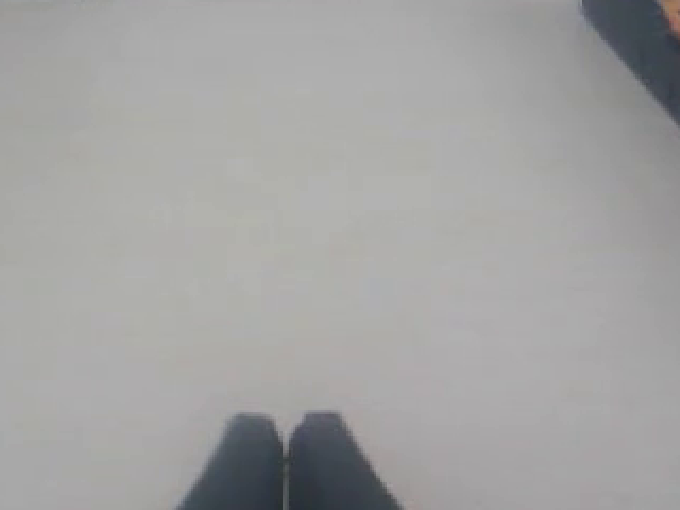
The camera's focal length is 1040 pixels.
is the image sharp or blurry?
blurry, with soft edges
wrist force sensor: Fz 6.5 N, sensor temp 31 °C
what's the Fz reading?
6.5 N
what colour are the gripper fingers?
dark slate grey
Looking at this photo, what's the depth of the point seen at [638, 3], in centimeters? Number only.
54.3
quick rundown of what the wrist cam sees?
Mostly a plain, empty pale surface, with the two gripper fingers at the bottom edge. Something dark with an orange patch is cut off in the top right corner, and I can't tell what it is.
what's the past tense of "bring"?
The past tense of "bring" is "brought".
